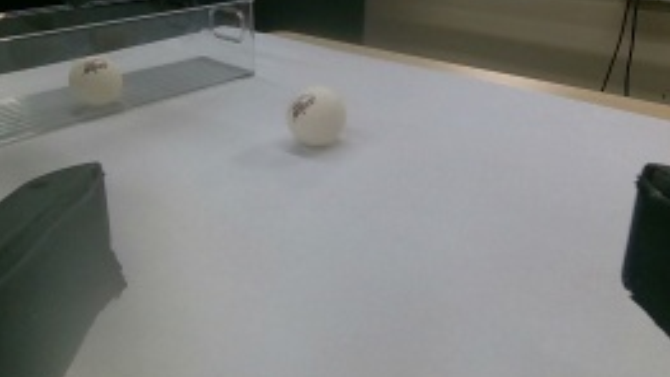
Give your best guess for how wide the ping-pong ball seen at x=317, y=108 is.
36 mm
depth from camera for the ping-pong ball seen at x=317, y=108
350 mm
